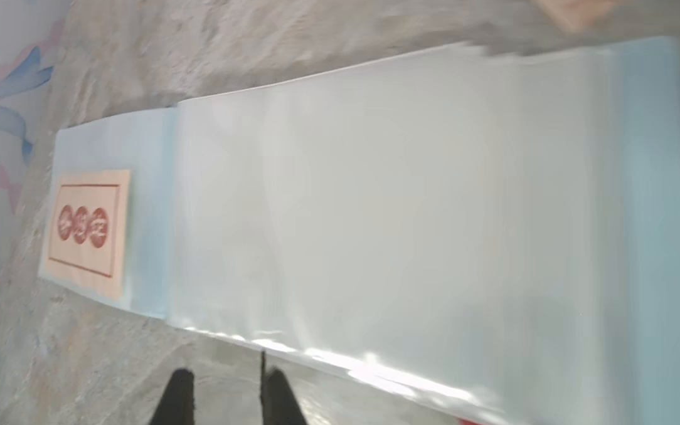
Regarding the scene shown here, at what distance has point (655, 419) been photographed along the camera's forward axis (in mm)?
188

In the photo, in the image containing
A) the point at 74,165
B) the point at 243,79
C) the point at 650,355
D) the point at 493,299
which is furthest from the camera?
the point at 74,165

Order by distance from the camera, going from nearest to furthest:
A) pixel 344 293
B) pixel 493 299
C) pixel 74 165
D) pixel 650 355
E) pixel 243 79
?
pixel 650 355 < pixel 493 299 < pixel 344 293 < pixel 243 79 < pixel 74 165

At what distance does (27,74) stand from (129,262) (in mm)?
353

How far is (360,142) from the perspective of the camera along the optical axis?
0.791 feet

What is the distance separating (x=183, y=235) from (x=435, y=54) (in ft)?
0.621

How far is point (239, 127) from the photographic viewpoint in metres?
0.282

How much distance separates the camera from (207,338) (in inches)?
11.53

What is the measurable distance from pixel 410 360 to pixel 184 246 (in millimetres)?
153

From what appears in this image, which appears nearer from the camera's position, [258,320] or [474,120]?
[474,120]

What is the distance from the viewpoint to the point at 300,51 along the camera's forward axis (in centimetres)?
26.1

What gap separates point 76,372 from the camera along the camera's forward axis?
1.195 ft

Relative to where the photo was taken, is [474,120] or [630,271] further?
[474,120]

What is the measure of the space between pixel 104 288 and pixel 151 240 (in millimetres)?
58

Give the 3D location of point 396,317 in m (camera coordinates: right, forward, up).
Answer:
(0.025, 0.231, -0.047)

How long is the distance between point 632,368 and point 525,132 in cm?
8.9

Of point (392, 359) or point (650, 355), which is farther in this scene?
point (392, 359)

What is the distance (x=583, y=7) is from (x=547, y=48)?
0.063 ft

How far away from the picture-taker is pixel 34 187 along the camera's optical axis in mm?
425

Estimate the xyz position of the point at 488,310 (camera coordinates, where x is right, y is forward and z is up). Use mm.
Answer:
(61, 212, -38)

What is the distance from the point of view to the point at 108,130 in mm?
330

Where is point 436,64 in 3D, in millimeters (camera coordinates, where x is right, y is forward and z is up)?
(47, 224, 71)

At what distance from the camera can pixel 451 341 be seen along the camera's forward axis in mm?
219
